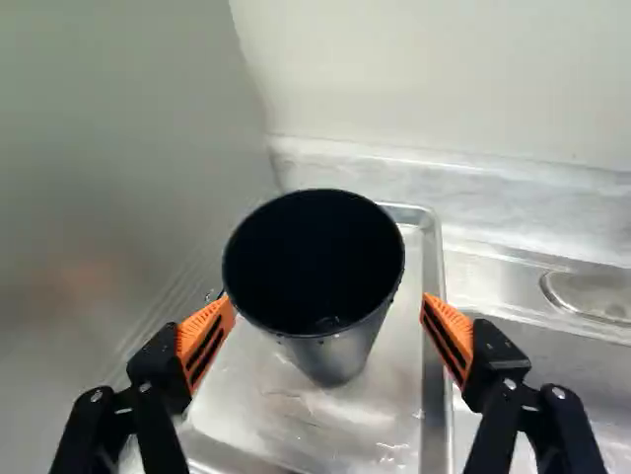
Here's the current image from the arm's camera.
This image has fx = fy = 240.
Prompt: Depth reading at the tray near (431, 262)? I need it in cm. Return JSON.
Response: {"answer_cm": 28.6}

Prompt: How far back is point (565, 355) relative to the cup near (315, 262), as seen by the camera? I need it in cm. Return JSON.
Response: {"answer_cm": 7.3}

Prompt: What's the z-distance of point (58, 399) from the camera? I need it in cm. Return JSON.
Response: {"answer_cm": 13.2}

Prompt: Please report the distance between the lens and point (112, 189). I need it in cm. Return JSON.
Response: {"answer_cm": 14.0}

